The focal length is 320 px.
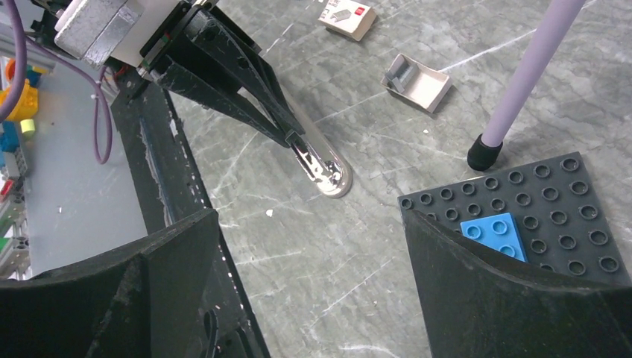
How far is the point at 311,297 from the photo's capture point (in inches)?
12.23

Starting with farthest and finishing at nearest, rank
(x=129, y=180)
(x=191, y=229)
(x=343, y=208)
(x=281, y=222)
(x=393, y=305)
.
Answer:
1. (x=129, y=180)
2. (x=281, y=222)
3. (x=343, y=208)
4. (x=393, y=305)
5. (x=191, y=229)

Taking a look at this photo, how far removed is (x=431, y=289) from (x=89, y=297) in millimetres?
100

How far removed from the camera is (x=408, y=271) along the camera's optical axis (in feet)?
0.874

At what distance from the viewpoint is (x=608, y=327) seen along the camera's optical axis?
1.85 inches

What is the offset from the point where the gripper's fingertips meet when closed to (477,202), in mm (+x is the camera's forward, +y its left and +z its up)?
(91, -122, 0)

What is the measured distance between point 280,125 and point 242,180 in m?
0.115

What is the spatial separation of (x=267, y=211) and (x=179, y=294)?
0.245 metres

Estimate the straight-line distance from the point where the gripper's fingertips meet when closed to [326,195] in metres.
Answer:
0.167

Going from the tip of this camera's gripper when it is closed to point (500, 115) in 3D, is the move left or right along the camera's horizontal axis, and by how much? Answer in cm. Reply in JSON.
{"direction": "right", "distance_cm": 12.0}

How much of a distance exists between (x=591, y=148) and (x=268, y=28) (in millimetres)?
351

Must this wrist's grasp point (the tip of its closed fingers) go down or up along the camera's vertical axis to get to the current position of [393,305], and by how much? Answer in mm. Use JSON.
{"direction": "down", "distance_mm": 88}

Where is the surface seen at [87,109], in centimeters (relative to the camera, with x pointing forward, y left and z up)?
(63.1, 46.2, 13.4)

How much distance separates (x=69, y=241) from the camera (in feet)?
1.918

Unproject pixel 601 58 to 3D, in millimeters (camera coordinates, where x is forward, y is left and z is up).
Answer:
(221, -193, 82)

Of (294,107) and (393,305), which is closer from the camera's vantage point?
(393,305)

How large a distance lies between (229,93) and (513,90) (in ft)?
0.672

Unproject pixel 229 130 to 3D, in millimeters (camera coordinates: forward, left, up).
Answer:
(408, 117, 60)

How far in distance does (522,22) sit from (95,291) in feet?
1.019

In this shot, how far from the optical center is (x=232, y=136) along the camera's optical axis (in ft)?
1.323

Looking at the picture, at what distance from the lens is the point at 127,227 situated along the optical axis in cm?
49.1

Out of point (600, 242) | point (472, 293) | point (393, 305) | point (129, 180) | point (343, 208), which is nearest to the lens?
point (472, 293)

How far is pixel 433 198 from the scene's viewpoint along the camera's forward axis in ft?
0.843

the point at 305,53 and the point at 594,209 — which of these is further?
the point at 305,53

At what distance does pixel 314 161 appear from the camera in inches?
11.85

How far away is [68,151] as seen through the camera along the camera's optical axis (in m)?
0.650

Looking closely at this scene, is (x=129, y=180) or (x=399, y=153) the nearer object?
(x=399, y=153)
